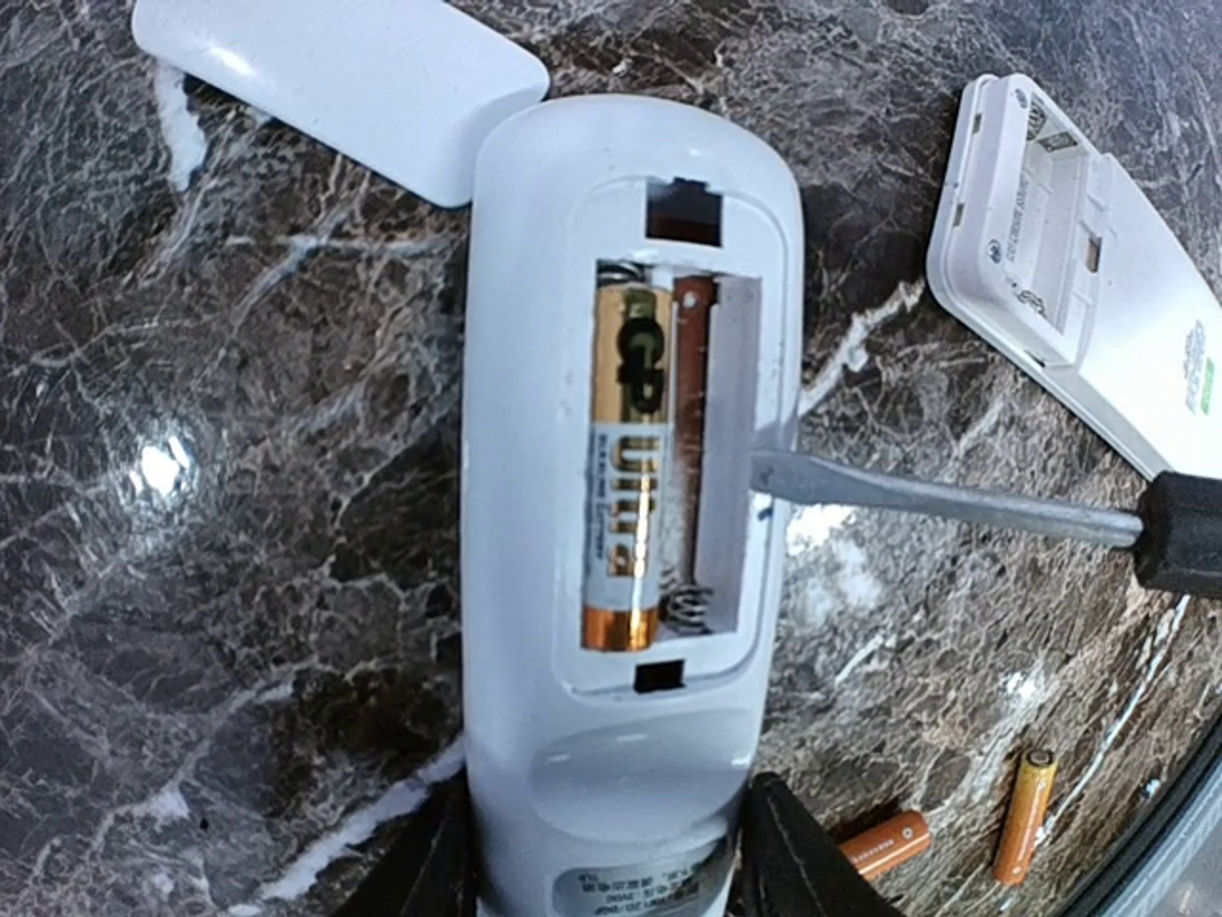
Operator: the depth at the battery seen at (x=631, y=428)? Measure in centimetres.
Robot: approx. 7.2 cm
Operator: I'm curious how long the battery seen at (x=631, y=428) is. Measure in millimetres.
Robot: approx. 42 mm
